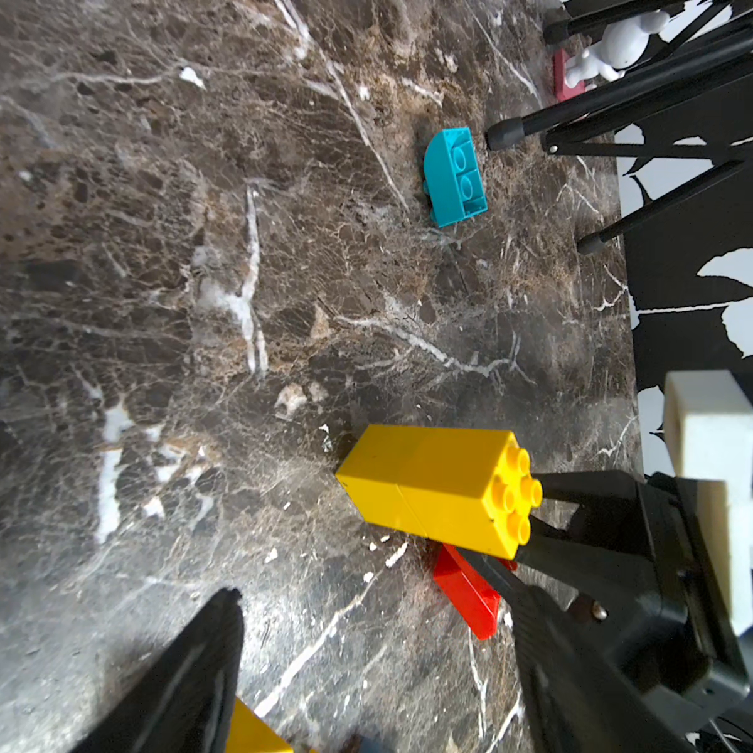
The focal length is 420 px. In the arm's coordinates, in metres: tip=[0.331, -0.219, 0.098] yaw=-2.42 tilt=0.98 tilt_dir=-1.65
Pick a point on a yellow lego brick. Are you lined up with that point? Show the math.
Yellow lego brick: at (468, 490)
Where the gripper would land if lowered straight down: (205, 542)
Error right in the picture ≈ 0.061 m
Error up in the picture ≈ 0.017 m
Picture right, in the arm's axes = (cos(yaw), sin(yaw)) = (cos(-2.42), sin(-2.42)) = (-0.751, -0.661)
Picture up, in the arm's axes = (-sin(yaw), cos(yaw)) = (0.661, -0.751)
Move = error right · picture right + error up · picture up = 0.061 · (-0.751, -0.661) + 0.017 · (0.661, -0.751) = (-0.035, -0.053) m
New position = tip + move = (0.331, -0.219) + (-0.035, -0.053) = (0.296, -0.272) m
Length of the move = √((-0.035)² + (-0.053)²) = 0.064 m
Lined up (within 0.02 m)? 0.064 ≥ 0.02, so no
